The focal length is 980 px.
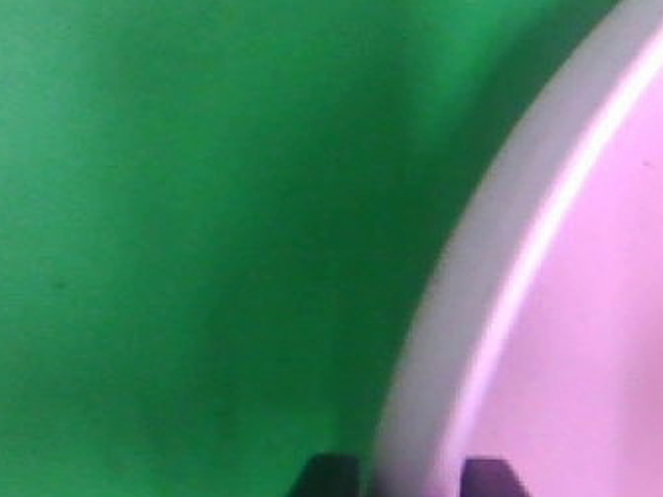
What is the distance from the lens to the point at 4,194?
128mm

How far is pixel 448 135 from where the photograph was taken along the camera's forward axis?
0.482 ft

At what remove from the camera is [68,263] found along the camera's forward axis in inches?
5.19

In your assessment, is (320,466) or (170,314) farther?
(170,314)

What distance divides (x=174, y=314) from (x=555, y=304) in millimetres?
54

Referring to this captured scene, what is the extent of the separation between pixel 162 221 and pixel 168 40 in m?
0.024

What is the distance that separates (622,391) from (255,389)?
0.182ft

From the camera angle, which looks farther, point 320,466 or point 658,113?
point 658,113

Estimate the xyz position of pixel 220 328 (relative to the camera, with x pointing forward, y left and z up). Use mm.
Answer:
(140, 15, -11)

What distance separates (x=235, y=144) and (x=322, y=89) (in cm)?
1.5

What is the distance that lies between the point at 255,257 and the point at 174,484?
0.034 metres

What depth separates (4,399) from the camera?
132 mm

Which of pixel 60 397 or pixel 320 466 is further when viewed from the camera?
pixel 60 397

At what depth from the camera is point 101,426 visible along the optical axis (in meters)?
0.136

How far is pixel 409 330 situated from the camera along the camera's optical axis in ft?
0.492

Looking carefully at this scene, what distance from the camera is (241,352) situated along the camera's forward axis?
141mm

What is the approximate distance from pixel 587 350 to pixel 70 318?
0.073 meters

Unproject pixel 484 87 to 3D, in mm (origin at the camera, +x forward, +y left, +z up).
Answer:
(148, -23, 24)

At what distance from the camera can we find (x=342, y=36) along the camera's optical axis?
0.139 meters

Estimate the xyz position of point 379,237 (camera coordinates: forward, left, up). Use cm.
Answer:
(14.6, -0.7, 0.2)

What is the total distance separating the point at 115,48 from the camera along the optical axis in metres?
0.130
